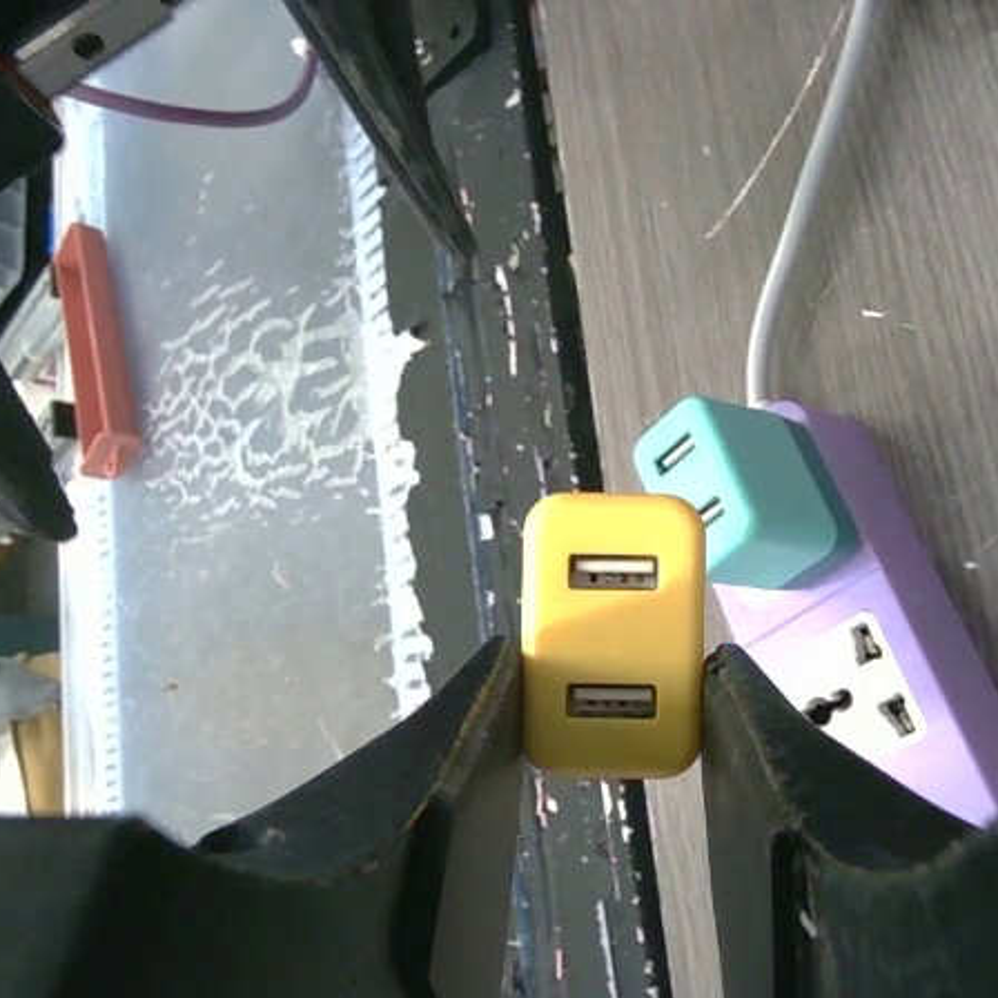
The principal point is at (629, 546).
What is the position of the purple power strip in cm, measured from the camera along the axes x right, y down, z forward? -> (5.6, 2.3, 24.1)
